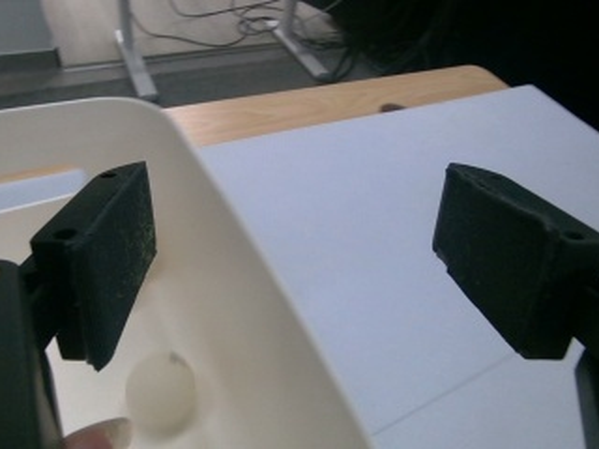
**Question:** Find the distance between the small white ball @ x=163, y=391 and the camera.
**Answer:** around 25.1 centimetres

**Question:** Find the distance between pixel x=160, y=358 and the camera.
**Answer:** around 26.5 centimetres

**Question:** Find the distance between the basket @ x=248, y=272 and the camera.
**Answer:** around 17.6 centimetres

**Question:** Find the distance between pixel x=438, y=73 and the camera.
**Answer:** around 67.9 centimetres

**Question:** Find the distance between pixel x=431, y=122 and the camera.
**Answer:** around 53.4 centimetres

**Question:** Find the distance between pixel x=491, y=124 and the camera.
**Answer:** around 56.2 centimetres

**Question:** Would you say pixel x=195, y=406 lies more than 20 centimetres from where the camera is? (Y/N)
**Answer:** Y

